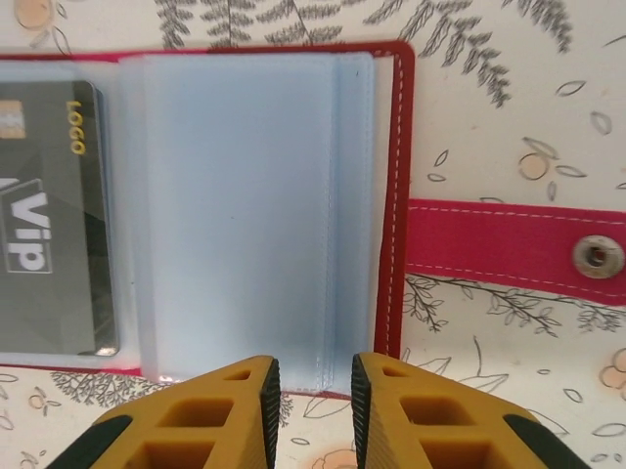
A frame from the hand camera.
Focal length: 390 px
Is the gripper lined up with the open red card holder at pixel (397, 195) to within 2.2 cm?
no
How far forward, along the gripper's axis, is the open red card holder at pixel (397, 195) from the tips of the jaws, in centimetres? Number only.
4
